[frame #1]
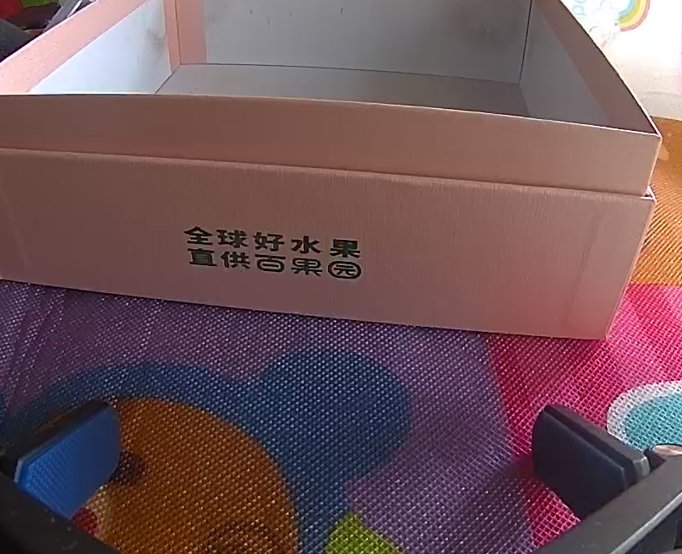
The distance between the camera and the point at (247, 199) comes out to 0.163 m.
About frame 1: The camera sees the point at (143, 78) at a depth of 0.289 m.
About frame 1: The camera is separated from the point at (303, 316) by 0.189 m.
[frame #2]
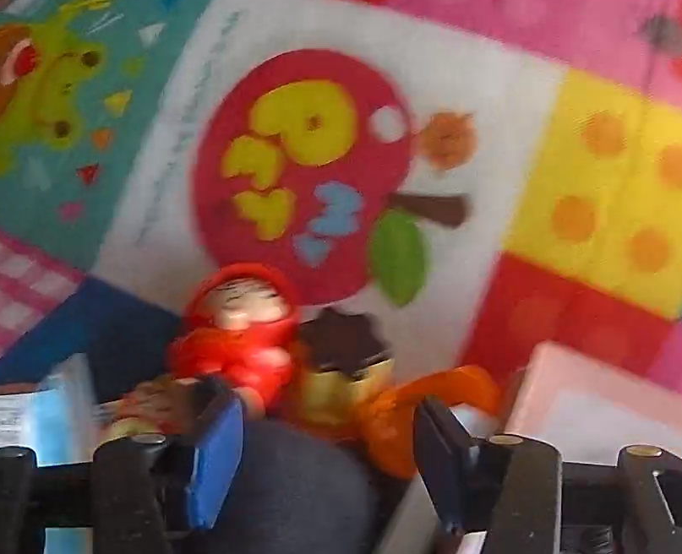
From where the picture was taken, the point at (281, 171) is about 0.322 m away.
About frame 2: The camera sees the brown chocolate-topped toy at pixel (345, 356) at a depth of 0.257 m.
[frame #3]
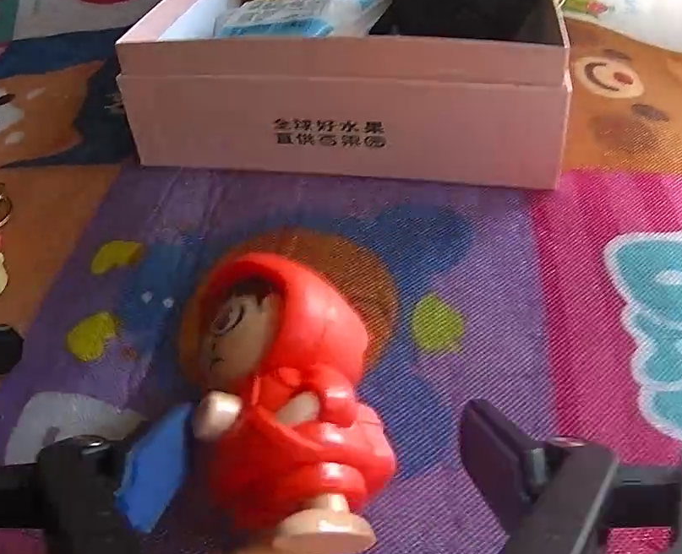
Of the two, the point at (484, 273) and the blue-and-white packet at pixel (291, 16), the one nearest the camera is the point at (484, 273).
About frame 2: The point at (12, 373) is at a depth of 0.272 m.
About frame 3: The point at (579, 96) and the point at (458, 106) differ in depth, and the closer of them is the point at (458, 106).
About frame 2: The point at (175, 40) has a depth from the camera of 0.337 m.
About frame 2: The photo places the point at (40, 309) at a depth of 0.308 m.
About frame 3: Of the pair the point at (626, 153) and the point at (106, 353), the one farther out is the point at (626, 153).
